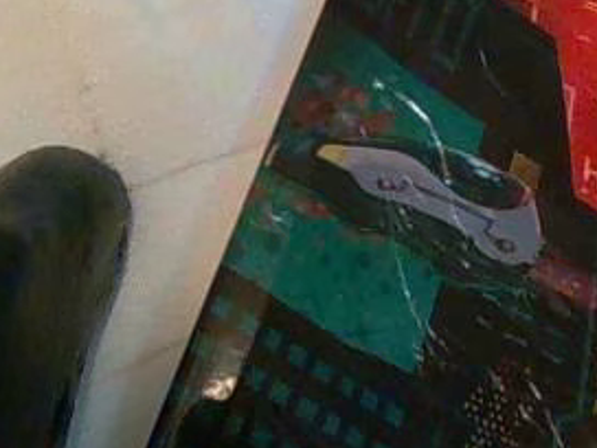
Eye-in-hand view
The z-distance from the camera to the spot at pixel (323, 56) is 11.0 cm.
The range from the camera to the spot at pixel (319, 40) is 11.1 cm.
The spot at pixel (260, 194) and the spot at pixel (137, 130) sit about 1.9 cm from each other.
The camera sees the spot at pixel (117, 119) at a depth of 11.0 cm.
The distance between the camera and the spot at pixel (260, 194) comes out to 10.3 cm.
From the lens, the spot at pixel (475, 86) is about 10.8 cm away.
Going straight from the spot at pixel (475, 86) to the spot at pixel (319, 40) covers 2.0 cm.
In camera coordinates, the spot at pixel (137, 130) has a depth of 11.0 cm.
